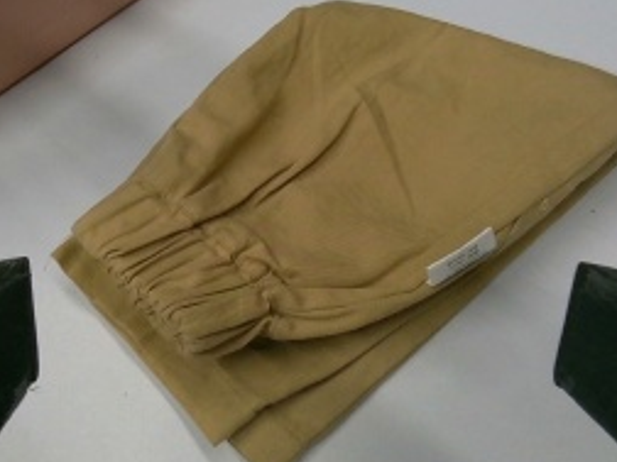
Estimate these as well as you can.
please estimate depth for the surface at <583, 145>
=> About 211 millimetres from the camera.
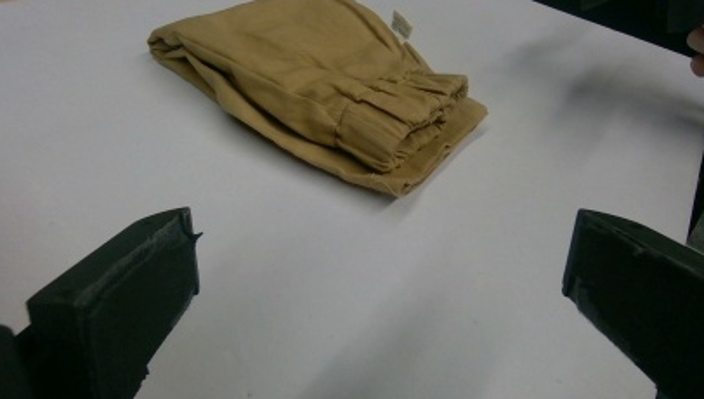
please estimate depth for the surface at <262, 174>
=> About 220 millimetres from the camera.
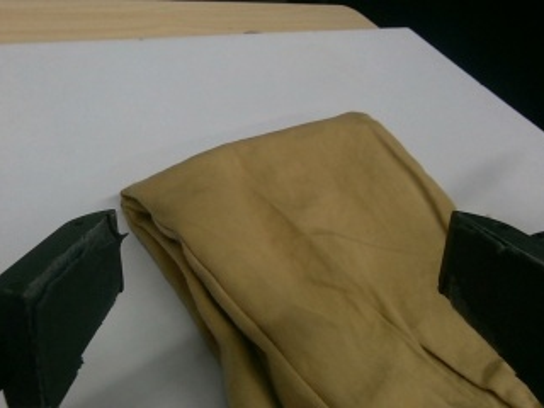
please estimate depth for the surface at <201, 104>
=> About 248 millimetres from the camera.
